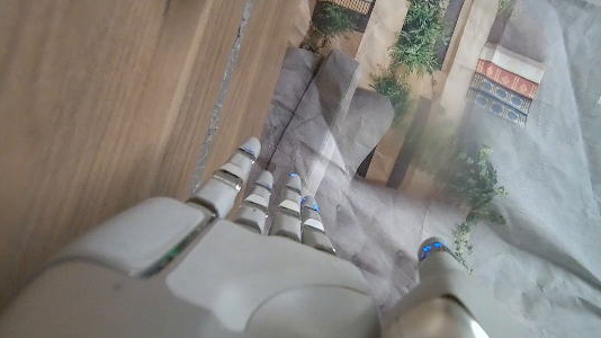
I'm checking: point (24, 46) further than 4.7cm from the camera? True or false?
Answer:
true
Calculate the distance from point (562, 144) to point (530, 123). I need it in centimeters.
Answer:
8.5cm
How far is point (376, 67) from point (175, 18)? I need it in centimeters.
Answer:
45.4cm
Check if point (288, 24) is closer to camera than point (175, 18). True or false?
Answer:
false
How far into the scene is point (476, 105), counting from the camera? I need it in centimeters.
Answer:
54.0cm
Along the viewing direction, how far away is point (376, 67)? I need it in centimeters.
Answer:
53.8cm
